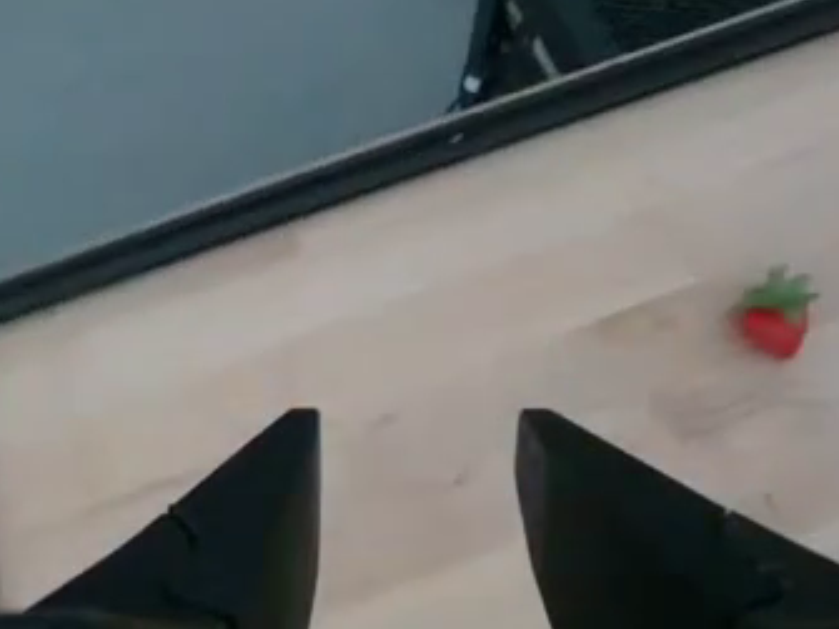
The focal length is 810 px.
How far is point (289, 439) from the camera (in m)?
0.095
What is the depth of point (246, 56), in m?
1.478
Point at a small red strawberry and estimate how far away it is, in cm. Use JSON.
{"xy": [775, 306], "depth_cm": 43.2}
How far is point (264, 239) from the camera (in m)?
0.468
